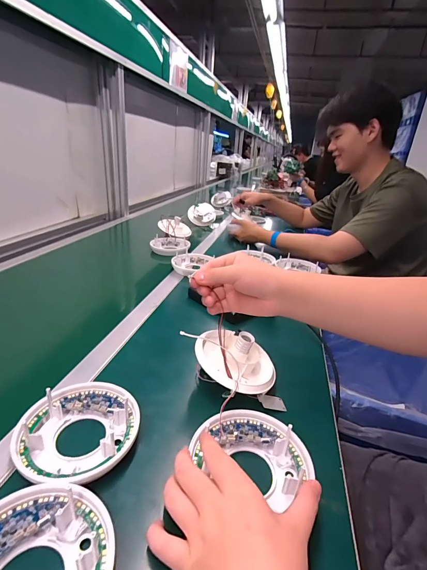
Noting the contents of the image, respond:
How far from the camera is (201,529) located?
9.88 inches

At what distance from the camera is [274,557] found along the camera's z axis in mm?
220

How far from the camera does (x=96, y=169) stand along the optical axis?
1329 millimetres

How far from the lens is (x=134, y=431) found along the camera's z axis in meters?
0.36

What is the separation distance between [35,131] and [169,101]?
1098 millimetres

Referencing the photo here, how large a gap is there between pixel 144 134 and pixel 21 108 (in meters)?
0.80

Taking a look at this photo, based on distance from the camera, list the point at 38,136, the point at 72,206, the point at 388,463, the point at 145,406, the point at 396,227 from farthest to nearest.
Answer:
the point at 72,206
the point at 38,136
the point at 396,227
the point at 388,463
the point at 145,406

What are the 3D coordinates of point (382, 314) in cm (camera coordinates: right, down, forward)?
(21.7, 3.8, 39.0)

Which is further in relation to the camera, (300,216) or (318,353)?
(300,216)

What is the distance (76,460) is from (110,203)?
1279 mm

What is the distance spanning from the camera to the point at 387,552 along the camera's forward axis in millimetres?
408

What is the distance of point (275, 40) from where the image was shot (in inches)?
79.56

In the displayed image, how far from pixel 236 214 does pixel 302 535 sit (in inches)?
47.53

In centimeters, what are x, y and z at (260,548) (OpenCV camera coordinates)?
(3.5, 19.4, 22.4)

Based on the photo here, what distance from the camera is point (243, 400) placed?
412 mm

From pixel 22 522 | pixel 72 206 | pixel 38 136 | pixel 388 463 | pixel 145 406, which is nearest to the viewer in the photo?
pixel 22 522

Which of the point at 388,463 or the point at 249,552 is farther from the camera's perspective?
the point at 388,463

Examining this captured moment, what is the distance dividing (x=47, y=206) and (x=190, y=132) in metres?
1.40

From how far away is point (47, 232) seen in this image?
1.14 meters

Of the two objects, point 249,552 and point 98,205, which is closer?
point 249,552

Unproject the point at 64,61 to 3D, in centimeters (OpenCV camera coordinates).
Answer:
(-54.2, -81.5, 110.8)

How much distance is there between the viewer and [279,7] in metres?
1.68

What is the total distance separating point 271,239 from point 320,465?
0.80m
